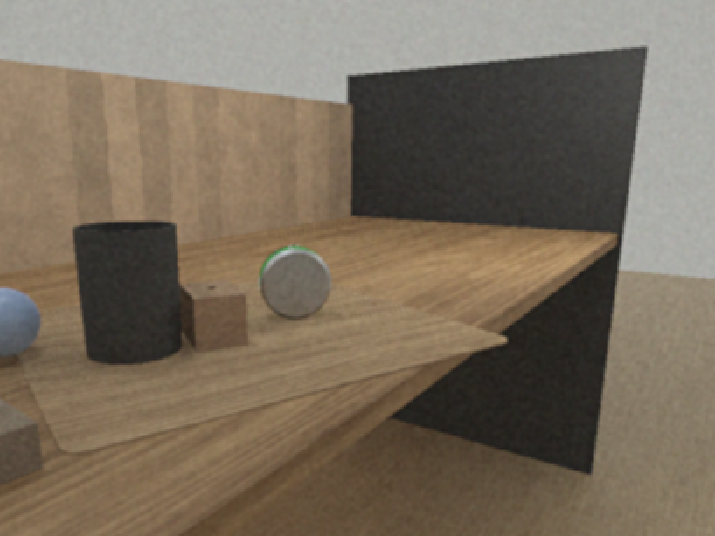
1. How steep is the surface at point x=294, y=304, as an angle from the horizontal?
90 degrees
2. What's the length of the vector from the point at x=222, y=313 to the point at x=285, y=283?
11.9 cm
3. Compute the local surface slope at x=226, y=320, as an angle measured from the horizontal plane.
90 degrees
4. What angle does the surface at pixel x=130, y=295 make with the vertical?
0 degrees
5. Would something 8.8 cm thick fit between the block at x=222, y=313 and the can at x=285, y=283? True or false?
False
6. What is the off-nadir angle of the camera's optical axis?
79 degrees
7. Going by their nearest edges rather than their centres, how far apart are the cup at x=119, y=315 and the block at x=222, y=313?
0.7 cm
